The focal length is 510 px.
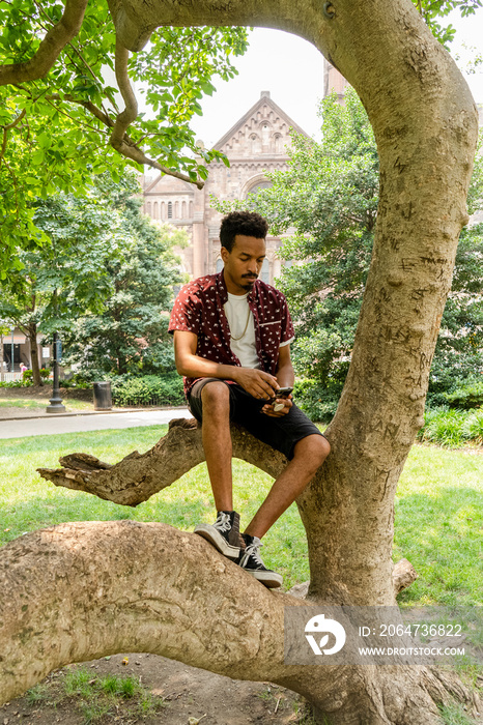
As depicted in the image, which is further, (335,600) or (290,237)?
(290,237)

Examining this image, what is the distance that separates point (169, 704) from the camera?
2922mm

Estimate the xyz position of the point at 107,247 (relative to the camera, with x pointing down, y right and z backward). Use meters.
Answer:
(-3.59, -4.17, -15.95)

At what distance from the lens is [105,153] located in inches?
211

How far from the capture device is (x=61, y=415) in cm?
1678

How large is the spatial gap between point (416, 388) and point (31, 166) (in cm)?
573

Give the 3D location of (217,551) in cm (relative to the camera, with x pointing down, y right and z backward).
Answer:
(80, -10, -218)

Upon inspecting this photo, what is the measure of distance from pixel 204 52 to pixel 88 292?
7662mm

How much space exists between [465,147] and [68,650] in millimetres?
2518

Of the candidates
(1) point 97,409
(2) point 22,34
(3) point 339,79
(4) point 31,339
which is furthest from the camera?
(3) point 339,79

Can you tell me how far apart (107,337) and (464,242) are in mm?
15078

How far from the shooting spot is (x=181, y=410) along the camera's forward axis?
19422 millimetres

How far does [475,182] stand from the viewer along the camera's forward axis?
12.8 meters

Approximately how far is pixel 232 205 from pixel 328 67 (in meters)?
22.8

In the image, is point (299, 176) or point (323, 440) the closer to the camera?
point (323, 440)

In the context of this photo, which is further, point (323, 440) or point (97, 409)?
point (97, 409)

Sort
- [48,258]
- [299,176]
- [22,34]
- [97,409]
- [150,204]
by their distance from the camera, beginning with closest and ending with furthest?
[22,34] < [48,258] < [299,176] < [97,409] < [150,204]

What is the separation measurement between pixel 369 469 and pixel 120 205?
22263mm

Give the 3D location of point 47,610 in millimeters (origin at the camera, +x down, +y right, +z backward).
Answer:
(798, -625, -1650)

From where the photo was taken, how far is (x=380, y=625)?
267 centimetres

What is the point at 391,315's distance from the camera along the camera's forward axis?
2398mm

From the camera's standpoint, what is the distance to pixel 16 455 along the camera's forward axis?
30.3ft

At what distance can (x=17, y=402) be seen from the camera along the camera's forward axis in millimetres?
19328
